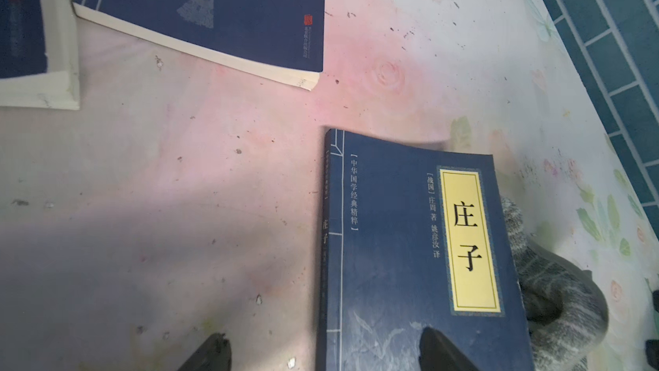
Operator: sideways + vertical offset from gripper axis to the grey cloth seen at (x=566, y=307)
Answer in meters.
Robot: Move 0.166 meters right and 0.064 meters down.
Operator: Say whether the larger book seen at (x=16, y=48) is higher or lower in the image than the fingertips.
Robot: The larger book seen at (x=16, y=48) is higher in the image.
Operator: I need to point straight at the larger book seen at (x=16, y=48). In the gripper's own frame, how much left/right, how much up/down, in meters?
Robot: Go 0.118 meters left and 0.086 meters up.
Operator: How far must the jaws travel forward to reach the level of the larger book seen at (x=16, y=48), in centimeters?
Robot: About 5.1 centimeters.
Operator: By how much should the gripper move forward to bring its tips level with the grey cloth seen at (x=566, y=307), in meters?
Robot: 0.064 meters forward.
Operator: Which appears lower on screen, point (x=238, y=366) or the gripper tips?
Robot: In the image, point (x=238, y=366) appears lower than the gripper tips.
